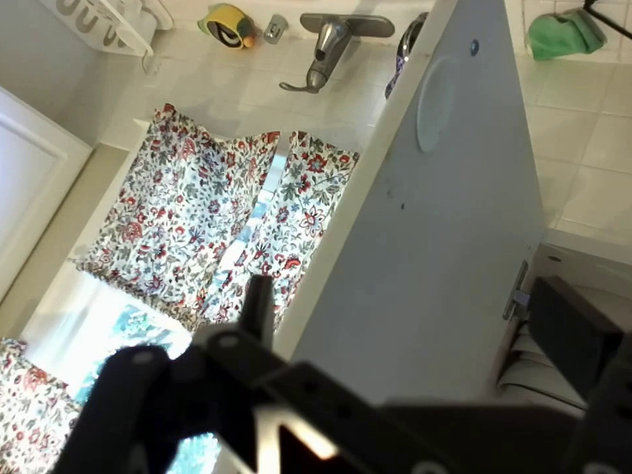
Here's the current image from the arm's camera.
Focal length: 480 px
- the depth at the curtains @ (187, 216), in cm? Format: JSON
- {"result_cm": 119.0}
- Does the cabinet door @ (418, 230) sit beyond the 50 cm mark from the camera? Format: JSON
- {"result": false}
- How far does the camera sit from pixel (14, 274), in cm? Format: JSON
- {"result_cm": 138.0}
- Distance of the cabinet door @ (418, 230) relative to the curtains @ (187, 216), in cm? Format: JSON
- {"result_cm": 98.9}
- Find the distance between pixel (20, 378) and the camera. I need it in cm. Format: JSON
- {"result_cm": 112.2}
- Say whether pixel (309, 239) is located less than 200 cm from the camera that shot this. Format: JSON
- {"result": true}
